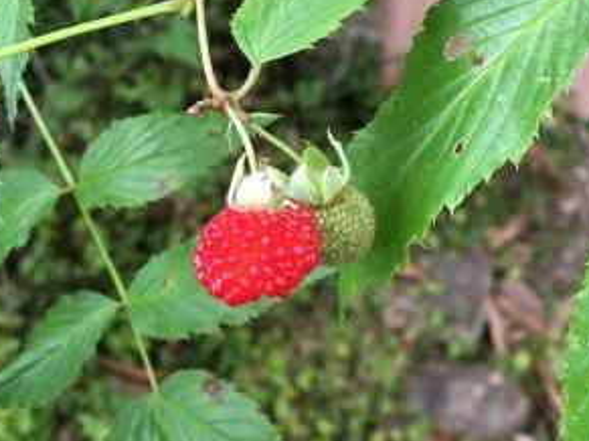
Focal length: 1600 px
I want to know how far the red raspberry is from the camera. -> approx. 25.5 cm
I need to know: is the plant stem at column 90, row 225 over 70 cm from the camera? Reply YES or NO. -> NO
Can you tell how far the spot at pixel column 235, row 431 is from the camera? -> approx. 35.8 cm
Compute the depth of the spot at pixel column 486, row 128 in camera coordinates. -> approx. 26.4 cm
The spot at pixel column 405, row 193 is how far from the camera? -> approx. 27.2 cm
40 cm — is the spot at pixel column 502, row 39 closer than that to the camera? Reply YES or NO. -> YES
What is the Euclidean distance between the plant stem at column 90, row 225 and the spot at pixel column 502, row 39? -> approx. 13.1 cm
